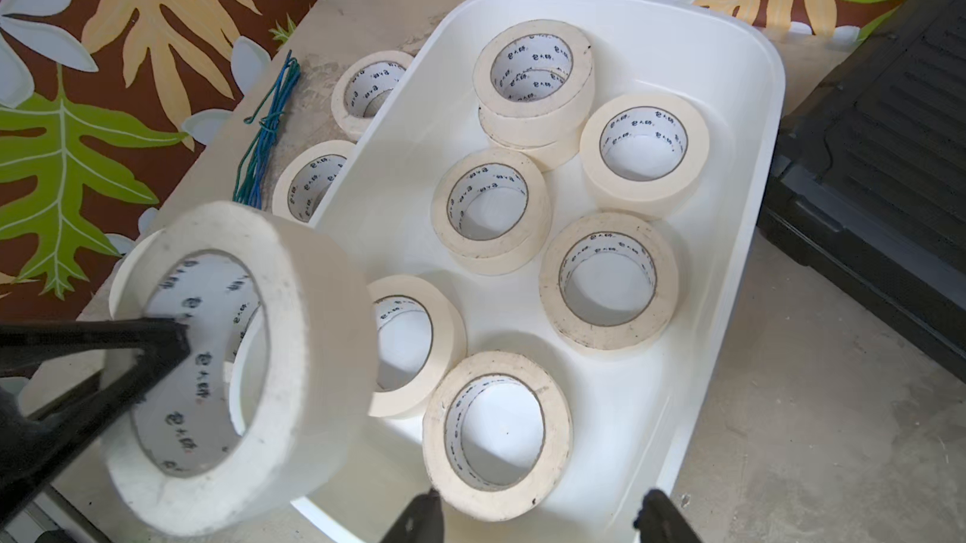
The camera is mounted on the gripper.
Which direction word would mislead someone about where the art tape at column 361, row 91 is relative to the top cream-beige masking tape roll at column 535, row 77, left or right?
[A] right
[B] left
A
If someone at the camera is told to take the leftmost of the two, which do they pick, the top cream-beige masking tape roll or the art tape?
[A] the art tape
[B] the top cream-beige masking tape roll
A
